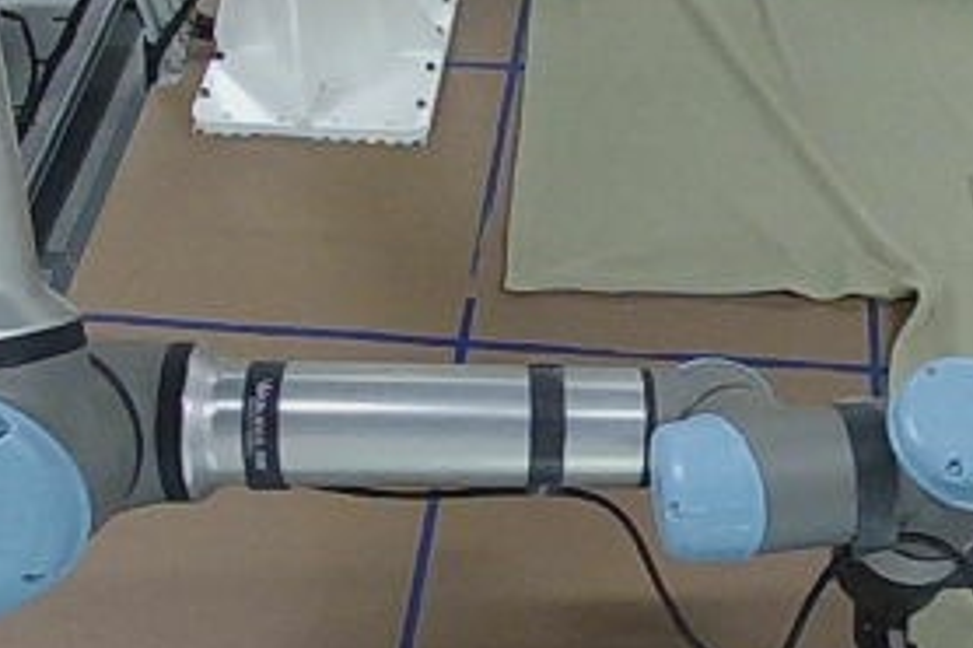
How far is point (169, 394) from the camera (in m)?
0.723
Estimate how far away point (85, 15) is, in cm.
259.6
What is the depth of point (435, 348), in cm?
125.0
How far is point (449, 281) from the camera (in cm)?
129.8
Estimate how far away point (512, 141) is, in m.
1.406
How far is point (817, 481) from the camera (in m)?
0.649
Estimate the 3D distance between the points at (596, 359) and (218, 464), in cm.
54.3
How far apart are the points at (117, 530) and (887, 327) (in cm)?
73.5
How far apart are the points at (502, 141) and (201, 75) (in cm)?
35.6
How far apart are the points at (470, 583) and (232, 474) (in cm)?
39.1
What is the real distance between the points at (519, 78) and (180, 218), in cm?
40.1
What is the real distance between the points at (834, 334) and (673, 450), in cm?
63.7
